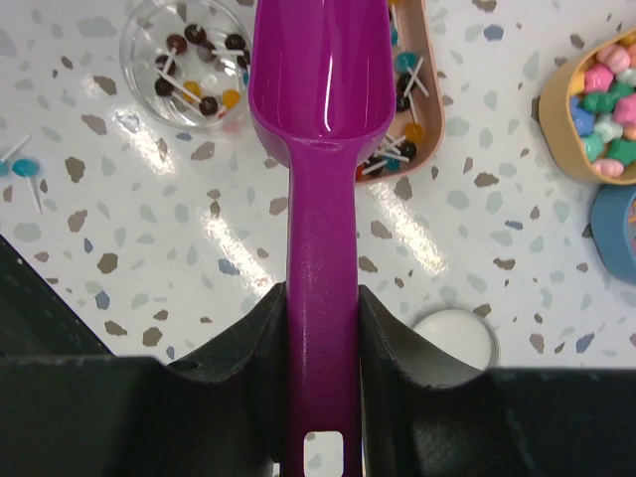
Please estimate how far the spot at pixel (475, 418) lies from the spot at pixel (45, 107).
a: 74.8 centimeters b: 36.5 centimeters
b
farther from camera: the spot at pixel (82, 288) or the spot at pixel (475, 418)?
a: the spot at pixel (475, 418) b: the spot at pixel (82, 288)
b
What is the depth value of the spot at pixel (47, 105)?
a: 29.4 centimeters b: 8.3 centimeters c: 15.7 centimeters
a
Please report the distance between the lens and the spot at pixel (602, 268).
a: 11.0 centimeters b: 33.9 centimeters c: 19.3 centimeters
b
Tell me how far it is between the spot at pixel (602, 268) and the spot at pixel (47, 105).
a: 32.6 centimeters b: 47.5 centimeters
b
